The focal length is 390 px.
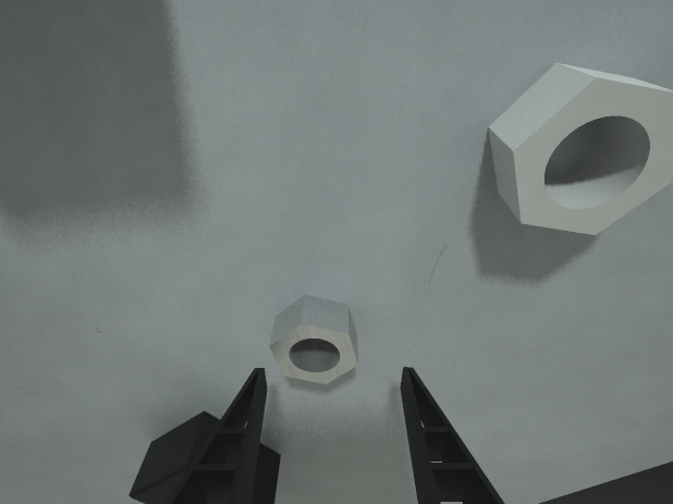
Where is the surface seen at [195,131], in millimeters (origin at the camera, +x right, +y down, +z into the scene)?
(-35, -30, 97)

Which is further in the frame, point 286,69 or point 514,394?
point 514,394

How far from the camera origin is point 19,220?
11.2 centimetres

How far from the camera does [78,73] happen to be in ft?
0.293

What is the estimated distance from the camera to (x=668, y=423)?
164 mm

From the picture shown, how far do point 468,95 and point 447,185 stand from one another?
2.3 cm

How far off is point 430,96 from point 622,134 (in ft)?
0.144

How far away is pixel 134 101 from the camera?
0.093 m

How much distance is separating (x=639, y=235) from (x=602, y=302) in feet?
0.084

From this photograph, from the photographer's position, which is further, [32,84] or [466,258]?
[466,258]

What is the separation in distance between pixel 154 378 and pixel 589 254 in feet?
0.527

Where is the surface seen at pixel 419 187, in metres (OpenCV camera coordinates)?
(0.023, -0.017, 0.104)

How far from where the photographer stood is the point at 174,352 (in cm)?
14.3

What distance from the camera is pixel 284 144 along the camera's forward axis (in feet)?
0.322

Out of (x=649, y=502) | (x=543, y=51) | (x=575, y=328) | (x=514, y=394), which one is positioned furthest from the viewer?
(x=649, y=502)

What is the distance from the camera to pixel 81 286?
12.6 centimetres

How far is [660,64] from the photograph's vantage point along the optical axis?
0.087m
